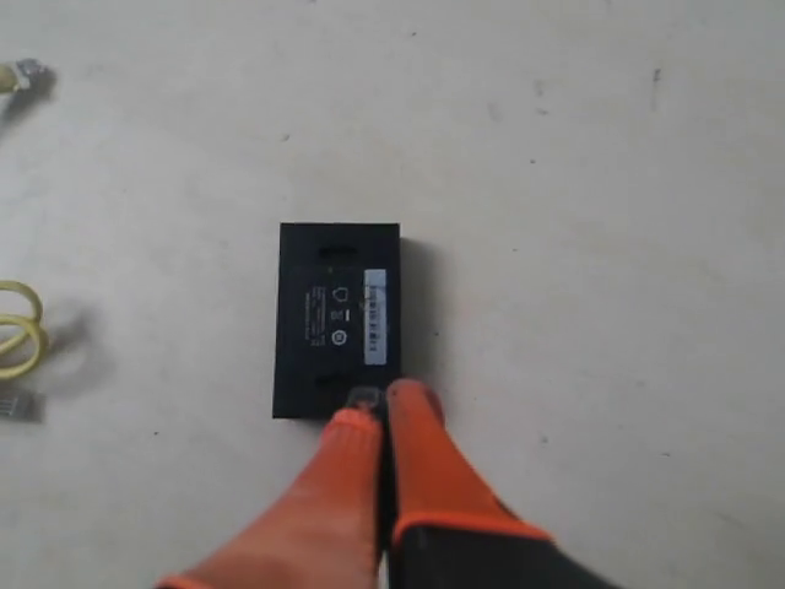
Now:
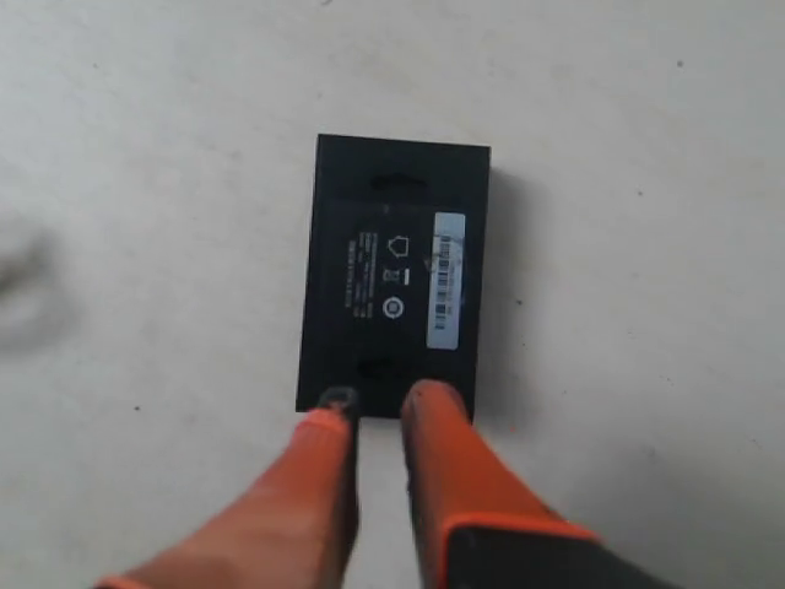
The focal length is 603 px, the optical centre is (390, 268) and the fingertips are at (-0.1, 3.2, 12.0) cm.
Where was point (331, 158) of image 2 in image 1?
[290, 239]
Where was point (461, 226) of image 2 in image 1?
[383, 277]
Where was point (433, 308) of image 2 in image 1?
[367, 336]
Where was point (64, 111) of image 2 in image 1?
[100, 219]
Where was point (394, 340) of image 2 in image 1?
[341, 360]
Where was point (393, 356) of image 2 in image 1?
[341, 372]
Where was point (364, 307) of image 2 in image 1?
[319, 338]
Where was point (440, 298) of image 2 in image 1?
[372, 329]
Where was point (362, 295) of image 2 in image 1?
[316, 330]
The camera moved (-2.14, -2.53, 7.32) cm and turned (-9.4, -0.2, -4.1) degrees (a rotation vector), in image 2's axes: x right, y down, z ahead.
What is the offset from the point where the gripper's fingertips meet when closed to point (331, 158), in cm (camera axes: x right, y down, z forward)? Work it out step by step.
Match in image 1: (290, 239)
Lens distortion: small
Without the rotation = (290, 239) rotated by (9.4, 0.2, 4.1) degrees = (296, 131)
Disparity in x = 296 - 331 = -35 px
Pixels from centre = 296 - 390 = -94 px
Depth = (focal length × move right - pixels from centre × move ahead) / disparity = (603 × (-2.14) - (-94) × 7.32) / (-35) = (-1290.42 - (-688.08)) / (-35) = -602.34 / (-35) = 17.2 cm
Right of the camera = (x - centre x) × depth / focal length = (331 - 390) × 17.2 / 603 = -1.7 cm
Down from the camera = (y - centre y) × depth / focal length = (158 - 268) × 17.2 / 603 = -3.1 cm
From the fingertips = (right, down, depth) - fingertips = (-1.7, -3.1, 17.2) - (-0.1, 3.2, 12.0) = (-1.6, -6.3, 5.2) cm
Would closing now pinch that exact spot? no
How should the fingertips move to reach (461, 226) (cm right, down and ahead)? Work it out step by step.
Match in image 1: (383, 277)
Lens distortion: small
Without the rotation = (383, 277) rotated by (9.4, 0.2, 4.1) degrees = (388, 177)
Disparity in x = 388 - 461 = -73 px
Pixels from centre = 388 - 390 = -2 px
Depth = (focal length × move right - pixels from centre × move ahead) / disparity = (603 × (-2.14) - (-2) × 7.32) / (-73) = (-1290.42 - (-14.64)) / (-73) = -1275.78 / (-73) = 17.5 cm
Right of the camera = (x - centre x) × depth / focal length = (461 - 390) × 17.5 / 603 = 2.1 cm
Down from the camera = (y - centre y) × depth / focal length = (226 - 268) × 17.5 / 603 = -1.2 cm
From the fingertips = (right, down, depth) - fingertips = (2.1, -1.2, 17.5) - (-0.1, 3.2, 12.0) = (2.2, -4.4, 5.5) cm
Would closing now pinch that exact spot? no
